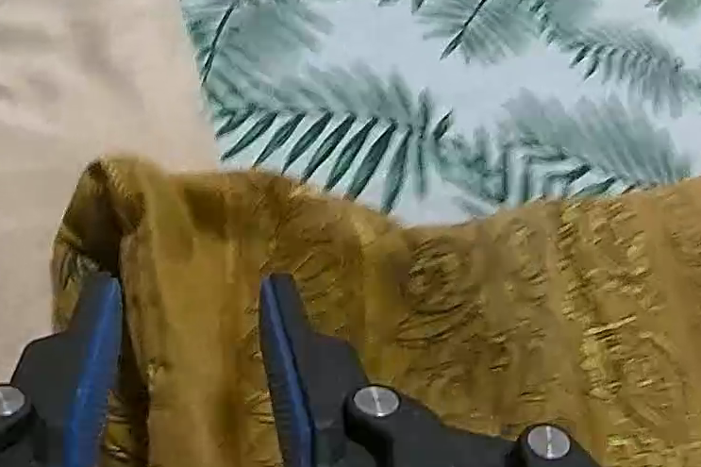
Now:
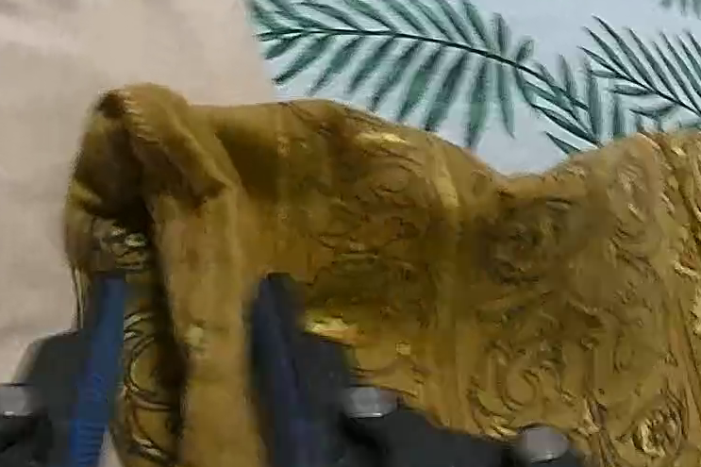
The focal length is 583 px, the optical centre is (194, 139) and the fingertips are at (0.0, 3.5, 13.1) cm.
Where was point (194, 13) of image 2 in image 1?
[159, 102]
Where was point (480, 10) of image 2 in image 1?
[409, 88]
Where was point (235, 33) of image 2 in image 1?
[191, 119]
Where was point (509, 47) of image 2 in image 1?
[432, 122]
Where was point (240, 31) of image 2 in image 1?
[195, 117]
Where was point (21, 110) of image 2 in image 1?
[16, 181]
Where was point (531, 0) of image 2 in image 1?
[458, 77]
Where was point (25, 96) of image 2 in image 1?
[20, 167]
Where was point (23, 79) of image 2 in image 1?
[17, 153]
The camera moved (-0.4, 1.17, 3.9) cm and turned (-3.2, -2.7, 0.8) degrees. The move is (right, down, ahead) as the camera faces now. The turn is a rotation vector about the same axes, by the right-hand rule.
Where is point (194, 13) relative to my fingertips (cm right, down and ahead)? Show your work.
Same point in image 1: (159, 102)
Lens distortion: small
Without the rotation = (159, 102) rotated by (3.2, 2.7, -0.8) degrees = (186, 70)
Disparity in y = 70 - 13 = 57 px
Pixels from centre = 70 - 139 = -69 px
Depth = (focal length * move down - pixels from centre * move ahead) / disparity = (583 * 1.17 - (-69) * 3.9) / 57 = (682.11 - (-269.1)) / 57 = 951.21 / 57 = 16.7 cm
Right of the camera = (x - centre x) * depth / focal length = (194 - 194) * 16.7 / 583 = 0.0 cm
Down from the camera = (y - centre y) * depth / focal length = (13 - 139) * 16.7 / 583 = -3.6 cm
From the fingertips = (right, down, depth) - fingertips = (0.0, -3.6, 16.7) - (0.0, 3.5, 13.1) = (0.0, -7.1, 3.6) cm
Between the fingers? no
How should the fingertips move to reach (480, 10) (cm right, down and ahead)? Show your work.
Same point in image 1: (409, 88)
Lens distortion: too large to triangulate
Depth by eye ≈ 20.3 cm
Right of the camera ≈ 11.1 cm
Down from the camera ≈ -5.0 cm
From the fingertips = (right, down, depth) - fingertips = (11.1, -5.0, 20.3) - (0.0, 3.5, 13.1) = (11.1, -8.5, 7.2) cm
Between the fingers? no
